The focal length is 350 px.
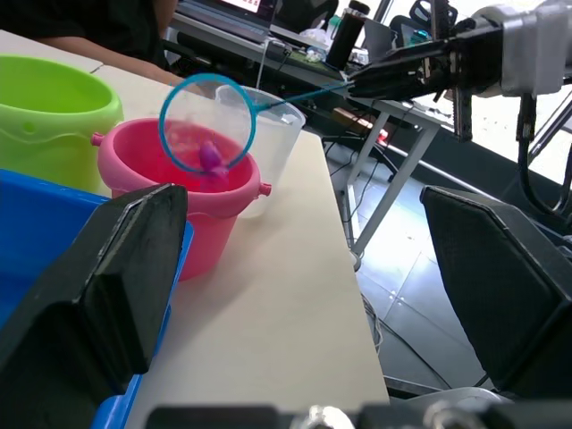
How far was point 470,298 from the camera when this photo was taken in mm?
78

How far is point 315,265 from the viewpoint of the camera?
34.7 cm

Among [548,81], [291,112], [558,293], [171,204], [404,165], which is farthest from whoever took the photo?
[404,165]

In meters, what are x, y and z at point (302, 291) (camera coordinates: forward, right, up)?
(0.311, 0.016, -0.069)

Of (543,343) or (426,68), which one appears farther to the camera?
(426,68)

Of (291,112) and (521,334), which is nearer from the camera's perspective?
(521,334)

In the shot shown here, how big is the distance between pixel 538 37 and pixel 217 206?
223mm

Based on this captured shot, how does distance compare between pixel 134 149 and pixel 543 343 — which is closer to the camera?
pixel 543 343

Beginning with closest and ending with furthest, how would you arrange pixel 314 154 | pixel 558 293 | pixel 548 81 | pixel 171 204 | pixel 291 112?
pixel 558 293 → pixel 171 204 → pixel 548 81 → pixel 291 112 → pixel 314 154

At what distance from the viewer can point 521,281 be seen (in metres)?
0.062

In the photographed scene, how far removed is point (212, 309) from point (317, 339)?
84 mm

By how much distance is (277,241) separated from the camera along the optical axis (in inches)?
14.13

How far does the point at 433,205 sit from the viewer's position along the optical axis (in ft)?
0.312

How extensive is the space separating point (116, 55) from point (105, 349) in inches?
38.92

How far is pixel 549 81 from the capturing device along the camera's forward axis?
0.220 m

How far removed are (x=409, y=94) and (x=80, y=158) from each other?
0.254 metres

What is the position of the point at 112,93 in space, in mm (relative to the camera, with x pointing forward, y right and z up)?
(266, -131, 91)

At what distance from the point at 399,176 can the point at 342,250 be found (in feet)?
3.141

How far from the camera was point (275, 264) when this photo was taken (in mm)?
329

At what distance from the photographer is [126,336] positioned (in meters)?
0.065

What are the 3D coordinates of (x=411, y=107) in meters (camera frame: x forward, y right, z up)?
(1.031, 0.373, 0.311)

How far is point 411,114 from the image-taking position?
1.033 m

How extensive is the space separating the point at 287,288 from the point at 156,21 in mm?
931
